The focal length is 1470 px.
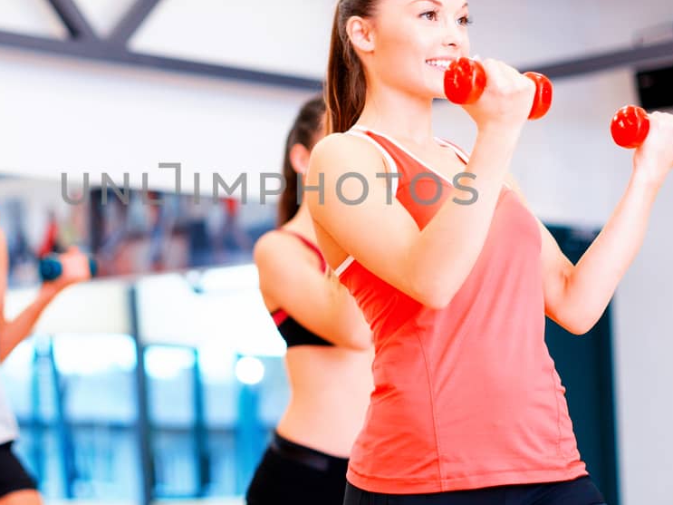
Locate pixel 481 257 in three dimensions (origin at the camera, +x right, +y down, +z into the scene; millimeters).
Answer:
(203, 7, 2069)

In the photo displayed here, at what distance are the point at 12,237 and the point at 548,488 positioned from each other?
4.51 m

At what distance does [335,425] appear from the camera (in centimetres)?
307

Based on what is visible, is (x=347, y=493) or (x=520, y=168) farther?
(x=520, y=168)

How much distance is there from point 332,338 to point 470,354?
103cm

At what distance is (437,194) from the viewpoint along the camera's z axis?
213 cm

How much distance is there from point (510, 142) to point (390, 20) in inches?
15.2

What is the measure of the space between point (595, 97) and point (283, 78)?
7.37 ft

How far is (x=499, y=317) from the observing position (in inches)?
81.3

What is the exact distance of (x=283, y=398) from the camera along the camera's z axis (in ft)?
24.2

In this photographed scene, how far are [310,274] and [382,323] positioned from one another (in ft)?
3.21

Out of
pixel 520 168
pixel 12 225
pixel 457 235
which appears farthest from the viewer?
pixel 520 168

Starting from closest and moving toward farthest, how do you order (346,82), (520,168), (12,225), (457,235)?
(457,235), (346,82), (12,225), (520,168)

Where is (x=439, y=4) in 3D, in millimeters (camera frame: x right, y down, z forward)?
(156, -375, 2212)

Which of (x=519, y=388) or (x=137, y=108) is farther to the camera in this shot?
(x=137, y=108)

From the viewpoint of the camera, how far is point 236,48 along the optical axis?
7.23 m

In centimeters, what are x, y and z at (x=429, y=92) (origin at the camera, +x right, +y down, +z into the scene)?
(14, -24, 221)

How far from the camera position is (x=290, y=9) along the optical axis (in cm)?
752

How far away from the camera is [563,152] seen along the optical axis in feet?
27.7

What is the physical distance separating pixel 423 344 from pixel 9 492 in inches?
81.3

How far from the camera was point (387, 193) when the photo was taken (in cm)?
210

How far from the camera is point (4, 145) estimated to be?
6198 millimetres

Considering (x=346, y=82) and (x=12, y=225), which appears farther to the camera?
(x=12, y=225)
